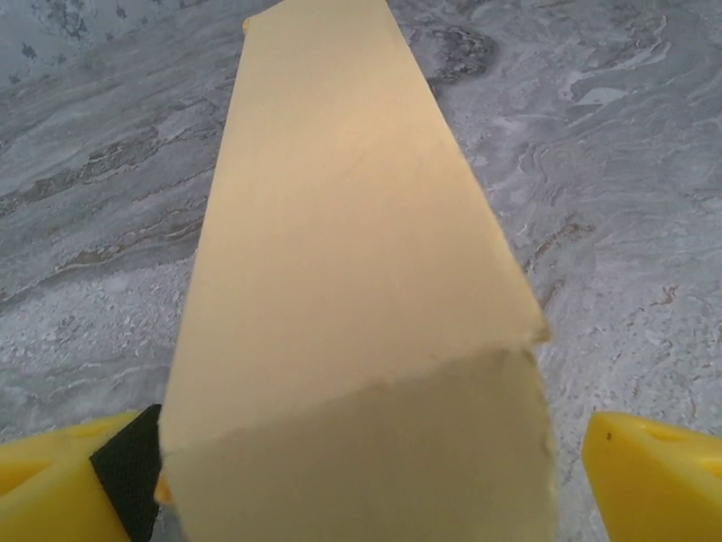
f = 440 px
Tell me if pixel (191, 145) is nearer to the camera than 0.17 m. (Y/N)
N.
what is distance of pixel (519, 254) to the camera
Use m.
0.198 m.
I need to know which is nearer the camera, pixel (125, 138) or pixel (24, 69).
Pixel (125, 138).
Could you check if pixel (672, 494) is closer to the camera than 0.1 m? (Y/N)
Y.
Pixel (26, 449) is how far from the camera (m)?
0.072 m.
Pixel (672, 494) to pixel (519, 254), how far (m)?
0.140 m.
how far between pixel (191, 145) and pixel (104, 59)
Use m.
0.242 m.
